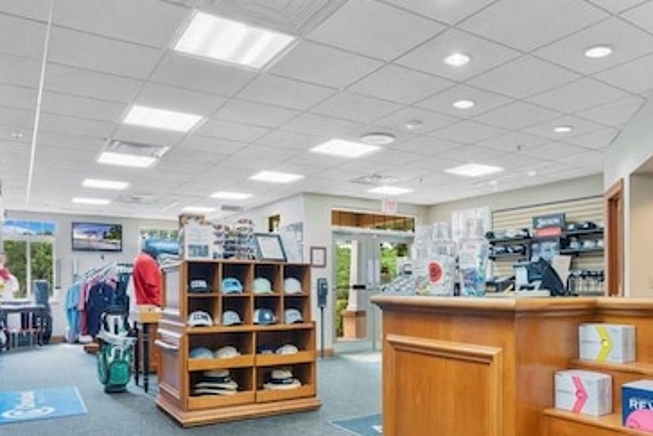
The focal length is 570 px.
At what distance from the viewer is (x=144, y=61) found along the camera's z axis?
15.1 ft

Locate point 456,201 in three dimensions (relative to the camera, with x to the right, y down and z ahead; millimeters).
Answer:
(2696, -328, 11575)

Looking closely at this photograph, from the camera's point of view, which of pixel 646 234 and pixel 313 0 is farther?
pixel 646 234

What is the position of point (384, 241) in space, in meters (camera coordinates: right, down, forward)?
(1.20, 0.48, 11.39)

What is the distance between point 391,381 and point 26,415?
4.48m

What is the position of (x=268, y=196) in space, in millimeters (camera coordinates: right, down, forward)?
(-1044, -382, 11210)

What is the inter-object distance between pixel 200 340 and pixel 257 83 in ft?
8.39

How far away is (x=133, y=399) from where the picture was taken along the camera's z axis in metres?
6.70

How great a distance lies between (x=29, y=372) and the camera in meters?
9.01

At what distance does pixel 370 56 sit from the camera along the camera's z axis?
4315mm

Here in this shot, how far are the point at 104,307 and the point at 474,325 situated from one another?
933 cm

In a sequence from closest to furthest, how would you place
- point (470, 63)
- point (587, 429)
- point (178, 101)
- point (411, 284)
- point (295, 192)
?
point (587, 429) → point (411, 284) → point (470, 63) → point (178, 101) → point (295, 192)

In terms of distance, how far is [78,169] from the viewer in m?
8.94

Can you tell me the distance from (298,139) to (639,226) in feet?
12.7

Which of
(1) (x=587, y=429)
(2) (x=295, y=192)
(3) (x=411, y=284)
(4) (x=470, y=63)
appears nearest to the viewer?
(1) (x=587, y=429)

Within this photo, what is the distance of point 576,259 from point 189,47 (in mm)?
6860

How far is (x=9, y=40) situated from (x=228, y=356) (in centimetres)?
305

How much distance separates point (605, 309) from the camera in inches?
96.3

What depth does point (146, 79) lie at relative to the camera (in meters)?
5.00

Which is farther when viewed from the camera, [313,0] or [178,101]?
[178,101]

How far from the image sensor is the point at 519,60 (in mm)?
4238

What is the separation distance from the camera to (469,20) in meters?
3.66
